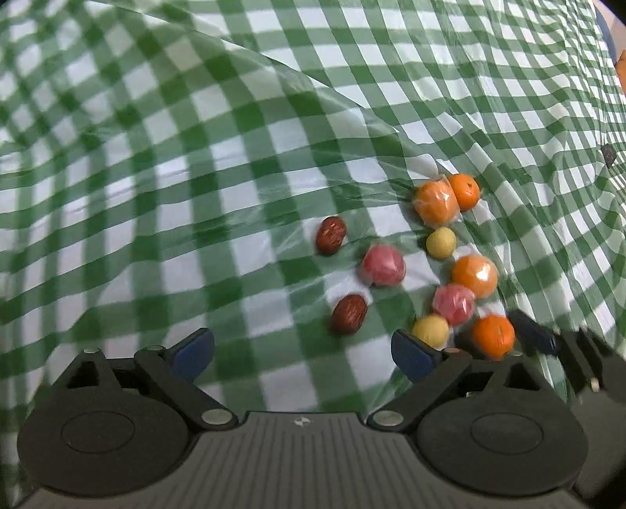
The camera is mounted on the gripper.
Taking depth into account, what's the distance between the spot at (215, 334) and the spot at (342, 204) in inches? 5.8in
Depth estimate for the spot at (318, 44), please. Measure in inches. 10.0in
Tell me the distance from the camera to the spot at (215, 334). Measure in inches. 7.6in
